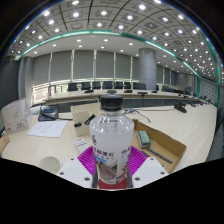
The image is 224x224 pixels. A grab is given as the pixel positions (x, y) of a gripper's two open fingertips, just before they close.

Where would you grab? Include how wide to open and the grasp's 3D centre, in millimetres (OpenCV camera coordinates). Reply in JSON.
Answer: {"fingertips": [[138, 145], [151, 146]], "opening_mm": 62, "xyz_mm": [142, 152, 347]}

